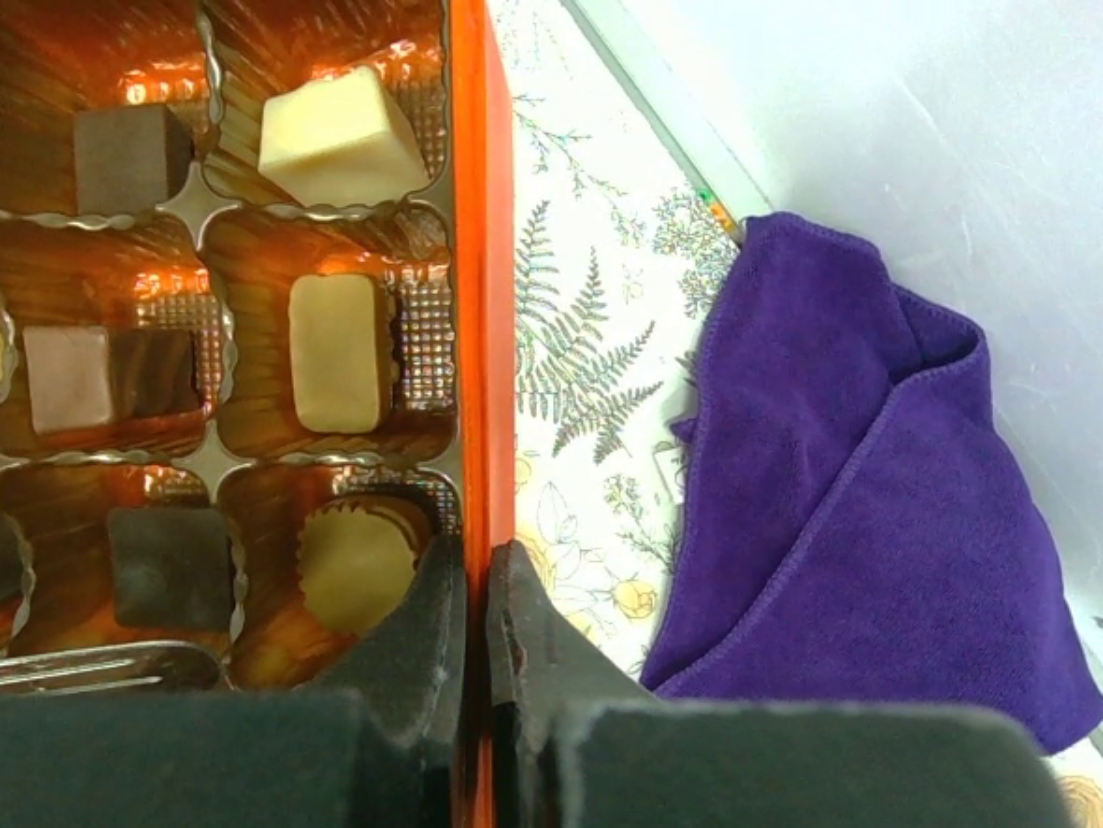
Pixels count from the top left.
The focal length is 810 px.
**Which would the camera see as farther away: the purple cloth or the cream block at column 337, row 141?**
the purple cloth

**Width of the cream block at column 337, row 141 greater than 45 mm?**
no

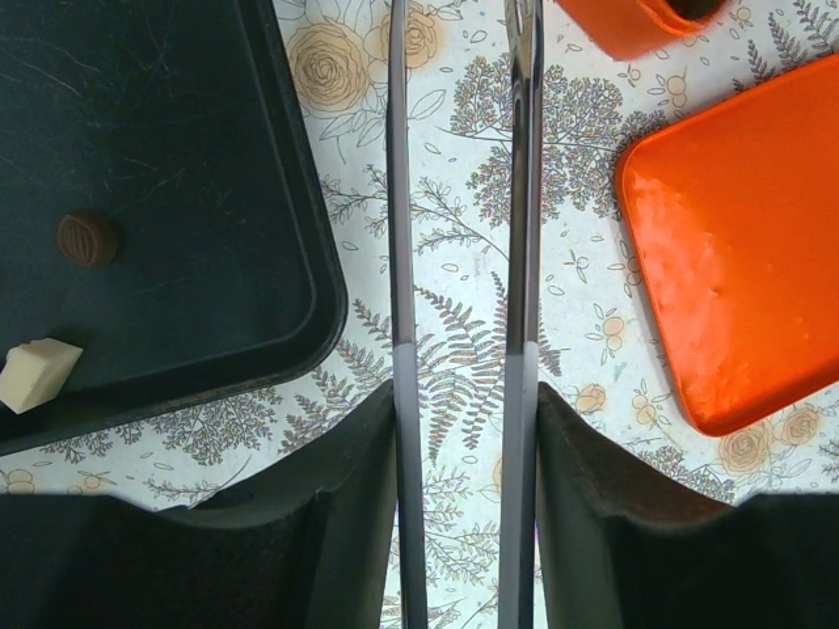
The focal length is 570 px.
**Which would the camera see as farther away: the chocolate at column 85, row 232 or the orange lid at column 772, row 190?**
the orange lid

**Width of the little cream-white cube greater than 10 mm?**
yes

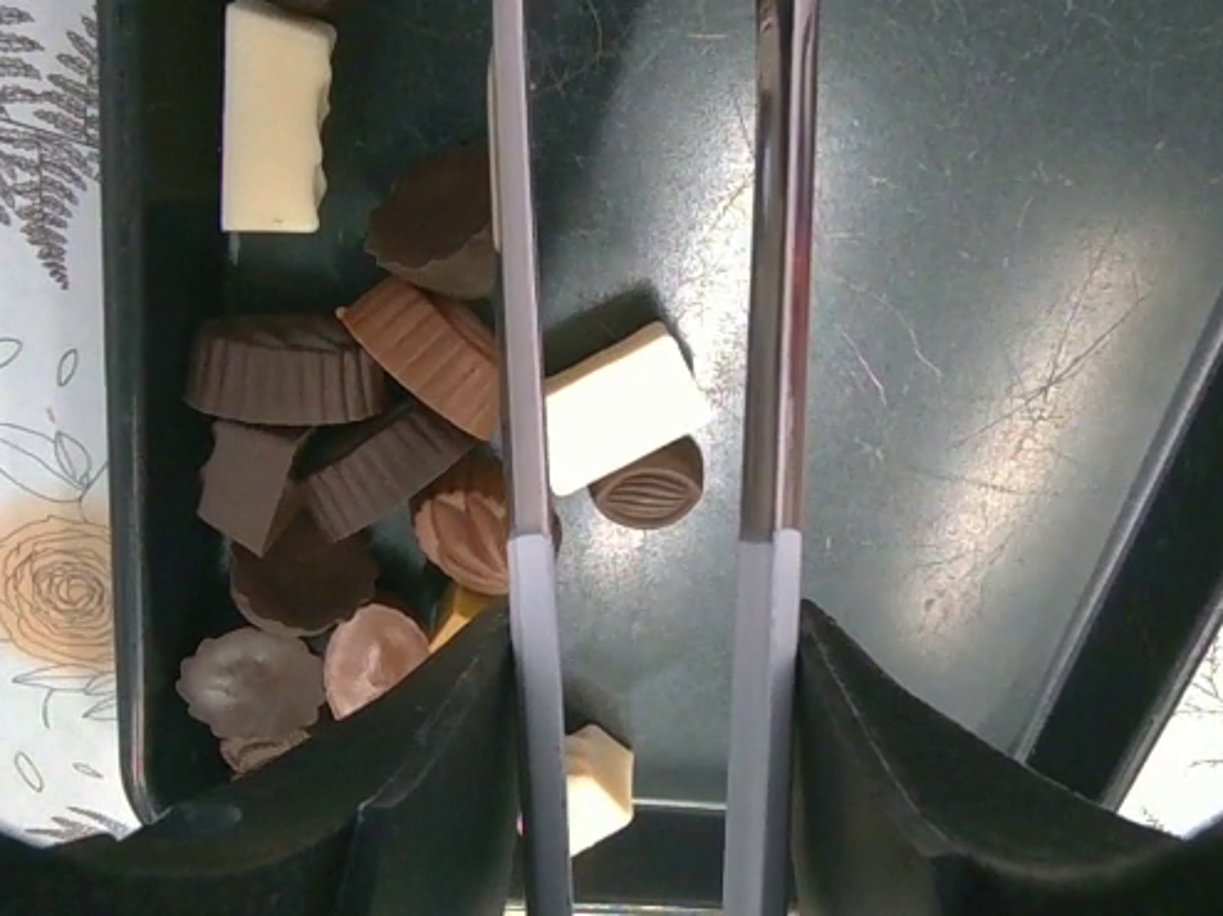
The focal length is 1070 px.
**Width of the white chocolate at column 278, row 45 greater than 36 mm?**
no

